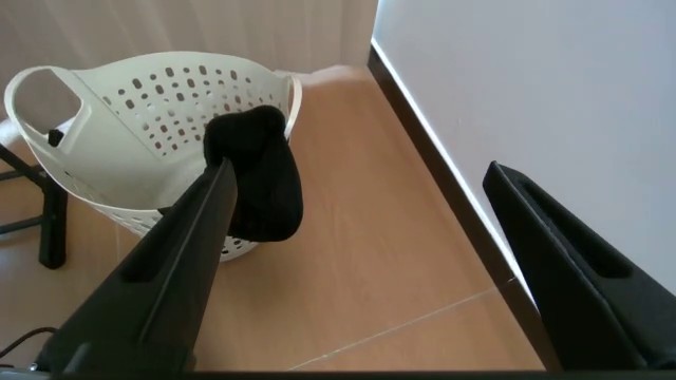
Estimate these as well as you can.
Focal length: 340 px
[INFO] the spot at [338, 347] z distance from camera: 0.69 m
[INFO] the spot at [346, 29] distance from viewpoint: 0.98 m
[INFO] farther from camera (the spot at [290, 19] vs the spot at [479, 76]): The spot at [290, 19]
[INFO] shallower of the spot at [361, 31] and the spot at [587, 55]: The spot at [587, 55]
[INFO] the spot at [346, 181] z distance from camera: 0.90 m
